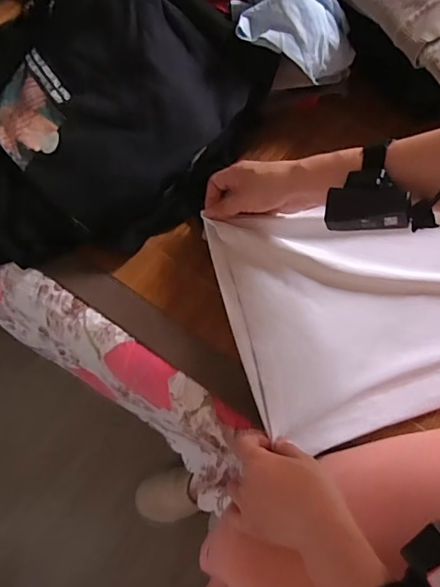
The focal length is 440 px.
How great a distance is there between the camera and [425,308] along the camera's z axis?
0.462 m

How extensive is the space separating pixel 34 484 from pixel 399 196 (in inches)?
35.23

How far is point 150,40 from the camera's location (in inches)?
19.63

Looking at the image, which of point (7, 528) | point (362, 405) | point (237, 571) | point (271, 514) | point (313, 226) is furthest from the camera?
point (7, 528)

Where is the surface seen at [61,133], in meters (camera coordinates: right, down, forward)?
(-0.164, -0.174, 0.522)

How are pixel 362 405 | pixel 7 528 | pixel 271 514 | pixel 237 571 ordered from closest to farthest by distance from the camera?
pixel 271 514
pixel 237 571
pixel 362 405
pixel 7 528

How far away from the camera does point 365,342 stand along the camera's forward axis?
0.458 m

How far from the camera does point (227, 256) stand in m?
0.475

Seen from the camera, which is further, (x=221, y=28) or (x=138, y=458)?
(x=138, y=458)

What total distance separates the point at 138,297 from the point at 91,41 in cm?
29.6

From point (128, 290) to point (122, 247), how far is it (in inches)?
2.11

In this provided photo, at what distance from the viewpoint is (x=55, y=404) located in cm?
105.5

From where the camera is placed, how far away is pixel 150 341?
0.492 m

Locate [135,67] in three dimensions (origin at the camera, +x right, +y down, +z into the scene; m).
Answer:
(-0.083, -0.244, 0.500)

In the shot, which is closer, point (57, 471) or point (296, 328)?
point (296, 328)

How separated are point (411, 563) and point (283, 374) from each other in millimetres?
206

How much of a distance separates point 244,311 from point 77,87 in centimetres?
32.4

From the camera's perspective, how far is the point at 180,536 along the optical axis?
2.883ft

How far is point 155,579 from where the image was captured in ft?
2.816

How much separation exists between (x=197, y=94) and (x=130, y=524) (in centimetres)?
78.6

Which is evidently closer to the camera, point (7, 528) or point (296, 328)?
point (296, 328)

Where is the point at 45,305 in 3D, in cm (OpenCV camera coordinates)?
(-18.3, 1.4, 52.8)

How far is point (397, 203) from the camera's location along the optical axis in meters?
0.335
